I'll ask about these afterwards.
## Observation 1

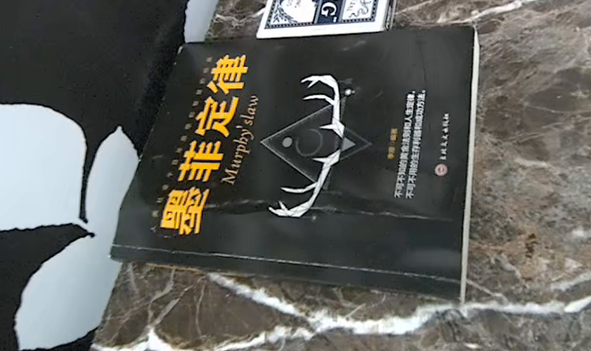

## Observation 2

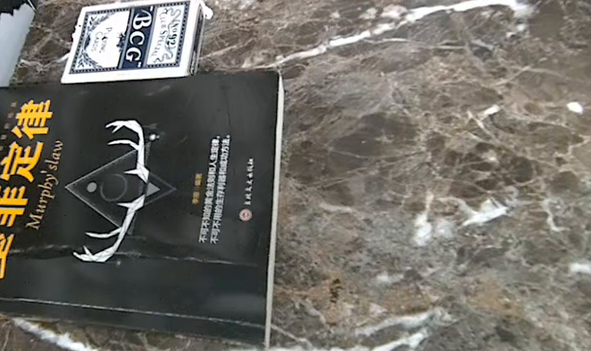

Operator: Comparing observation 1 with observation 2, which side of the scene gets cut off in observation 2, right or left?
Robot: Left.
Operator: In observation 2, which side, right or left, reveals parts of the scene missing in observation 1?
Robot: Right.
